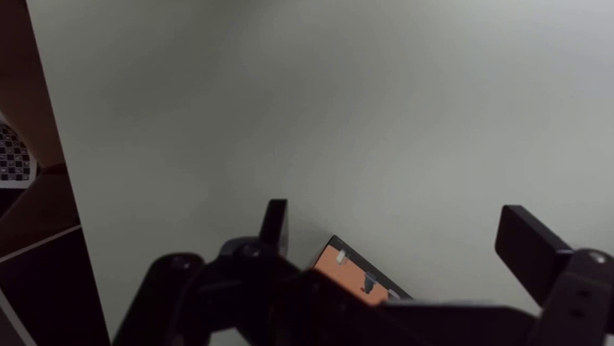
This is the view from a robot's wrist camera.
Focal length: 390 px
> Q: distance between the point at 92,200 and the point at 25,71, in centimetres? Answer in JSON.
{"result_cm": 61.4}
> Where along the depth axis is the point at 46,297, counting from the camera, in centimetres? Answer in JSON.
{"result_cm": 125.4}
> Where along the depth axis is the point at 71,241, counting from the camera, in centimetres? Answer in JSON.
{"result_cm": 144.5}
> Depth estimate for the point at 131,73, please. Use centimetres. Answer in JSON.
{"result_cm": 63.2}
